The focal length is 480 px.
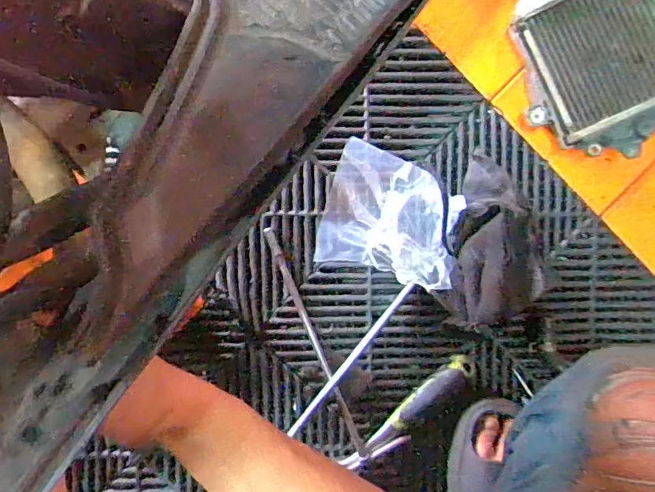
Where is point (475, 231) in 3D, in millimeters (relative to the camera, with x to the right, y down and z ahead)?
(167, -16, 546)

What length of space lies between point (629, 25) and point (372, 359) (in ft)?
1.532

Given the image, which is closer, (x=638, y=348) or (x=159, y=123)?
(x=159, y=123)

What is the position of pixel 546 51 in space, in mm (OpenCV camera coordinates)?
(247, -218, 544)

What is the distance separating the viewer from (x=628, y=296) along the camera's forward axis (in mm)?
631

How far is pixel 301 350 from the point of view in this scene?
60.1 cm

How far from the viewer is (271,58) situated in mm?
169

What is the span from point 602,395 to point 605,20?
0.422 m

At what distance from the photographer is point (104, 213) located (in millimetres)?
136

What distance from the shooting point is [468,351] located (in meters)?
0.613

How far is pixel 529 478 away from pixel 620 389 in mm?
88

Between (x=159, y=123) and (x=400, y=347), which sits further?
(x=400, y=347)

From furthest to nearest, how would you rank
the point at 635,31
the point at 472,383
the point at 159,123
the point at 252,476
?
the point at 472,383 → the point at 635,31 → the point at 252,476 → the point at 159,123

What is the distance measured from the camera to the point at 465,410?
1.995ft

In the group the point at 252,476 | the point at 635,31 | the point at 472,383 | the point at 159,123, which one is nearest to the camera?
the point at 159,123

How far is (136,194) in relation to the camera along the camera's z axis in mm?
139

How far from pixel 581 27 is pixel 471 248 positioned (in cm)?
26.9

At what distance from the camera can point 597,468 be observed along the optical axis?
26.8 cm

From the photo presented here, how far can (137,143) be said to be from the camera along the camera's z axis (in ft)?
0.464

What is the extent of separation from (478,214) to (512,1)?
0.831 ft

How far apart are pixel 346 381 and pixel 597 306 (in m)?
0.350

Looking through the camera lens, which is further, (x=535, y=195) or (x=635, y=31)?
(x=535, y=195)

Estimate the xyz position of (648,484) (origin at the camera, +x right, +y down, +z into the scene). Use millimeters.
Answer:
(167, 124, 252)
